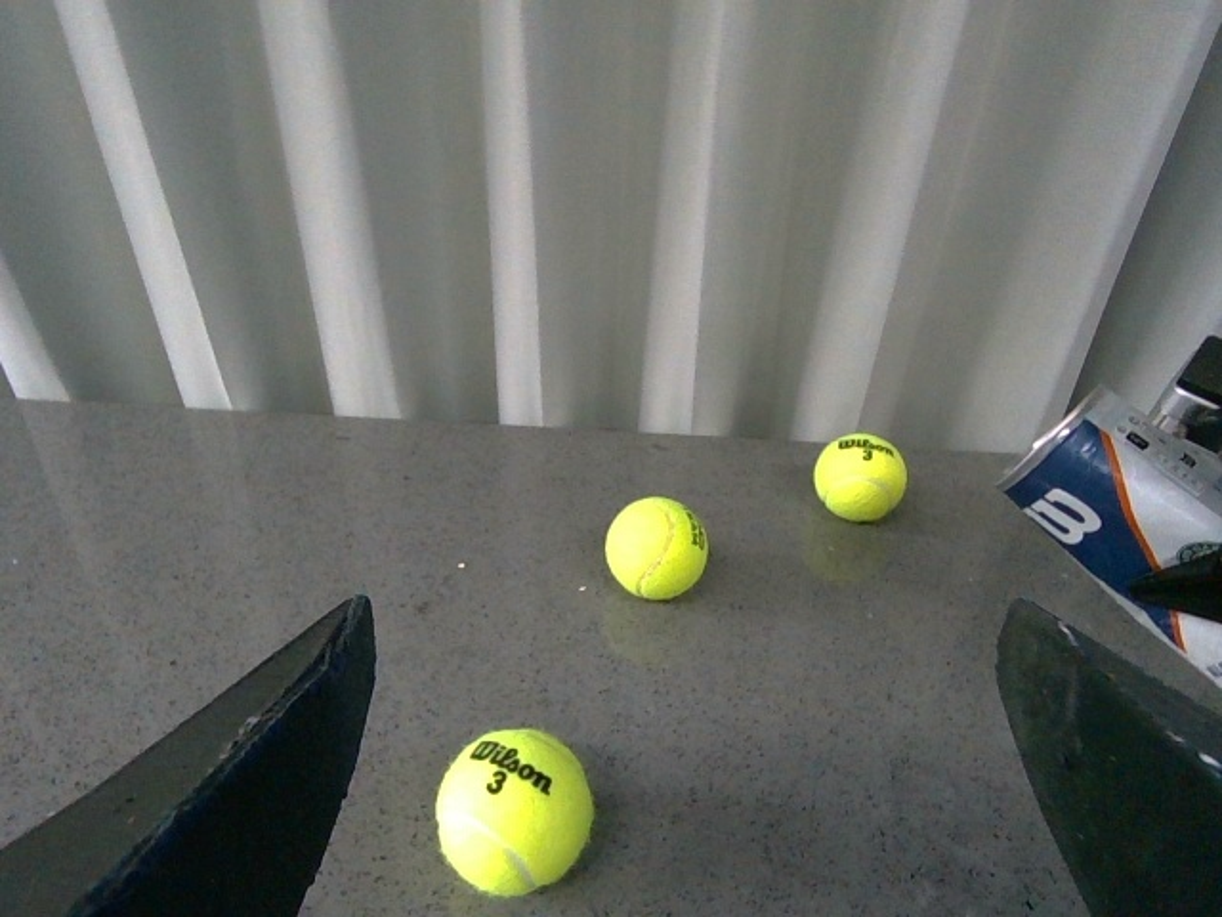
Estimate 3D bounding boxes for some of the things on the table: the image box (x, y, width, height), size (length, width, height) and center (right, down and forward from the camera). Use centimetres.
yellow tennis ball: [435, 728, 159, 168]; [5.9, 5.5, 6.2]; [-4.1, 16.1, 32.6] cm

